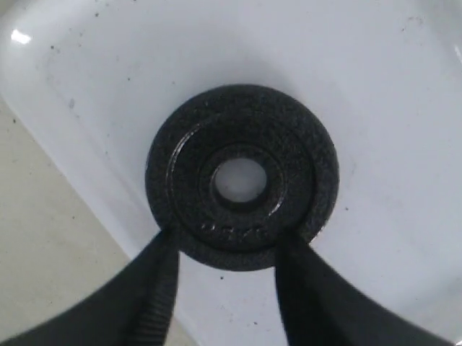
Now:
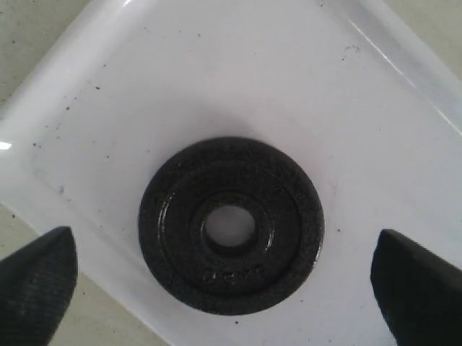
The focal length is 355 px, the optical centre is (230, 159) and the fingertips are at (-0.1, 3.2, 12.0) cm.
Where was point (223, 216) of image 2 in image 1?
[235, 169]
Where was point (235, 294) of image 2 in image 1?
[230, 250]
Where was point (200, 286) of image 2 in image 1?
[197, 234]
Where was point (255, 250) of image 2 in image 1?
[262, 210]
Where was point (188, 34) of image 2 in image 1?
out of view
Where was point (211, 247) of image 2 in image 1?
[217, 198]
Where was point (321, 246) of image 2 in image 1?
[327, 220]
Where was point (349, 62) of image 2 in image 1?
[408, 35]
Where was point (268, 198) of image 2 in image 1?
[287, 160]
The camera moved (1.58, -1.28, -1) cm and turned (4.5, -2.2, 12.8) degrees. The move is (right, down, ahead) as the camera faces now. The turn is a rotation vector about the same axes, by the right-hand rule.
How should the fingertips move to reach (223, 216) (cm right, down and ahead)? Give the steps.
In image 1: (235, 169)
Lens distortion: small
With the camera's turn undone = (235, 169) rotated by (-4.5, 2.2, -12.8) degrees = (254, 194)
Disparity in x = 254 − 223 = 31 px
Pixels from centre = 254 − 230 = 24 px
Depth = (focal length × move right − pixels from centre × move ahead) ÷ disparity = (355 × 1.58 − 24 × (-1)) ÷ 31 = (560.9 − (-24)) ÷ 31 = 584.9 ÷ 31 = 18.9 cm
Right of the camera = (x − centre x) × depth ÷ focal length = (223 − 230) × 18.9 ÷ 355 = -0.4 cm
Down from the camera = (y − centre y) × depth ÷ focal length = (216 − 159) × 18.9 ÷ 355 = 3.0 cm
From the fingertips = (right, down, depth) − fingertips = (-0.4, 3.0, 18.9) − (-0.1, 3.2, 12.0) = (-0.3, -0.2, 6.9) cm
Between the fingers? no
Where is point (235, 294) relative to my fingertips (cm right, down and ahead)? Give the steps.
In image 1: (230, 250)
Lens distortion: small
With the camera's turn undone = (230, 250) rotated by (-4.5, 2.2, -12.8) degrees = (268, 276)
Disparity in x = 268 − 235 = 33 px
Pixels from centre = 268 − 230 = 38 px
Depth = (focal length × move right − pixels from centre × move ahead) ÷ disparity = (355 × 1.58 − 38 × (-1)) ÷ 33 = (560.9 − (-38)) ÷ 33 = 598.9 ÷ 33 = 18.1 cm
Right of the camera = (x − centre x) × depth ÷ focal length = (235 − 230) × 18.1 ÷ 355 = 0.3 cm
Down from the camera = (y − centre y) × depth ÷ focal length = (294 − 159) × 18.1 ÷ 355 = 6.9 cm
From the fingertips = (right, down, depth) − fingertips = (0.3, 6.9, 18.1) − (-0.1, 3.2, 12.0) = (0.4, 3.7, 6.1) cm
Between the fingers? no
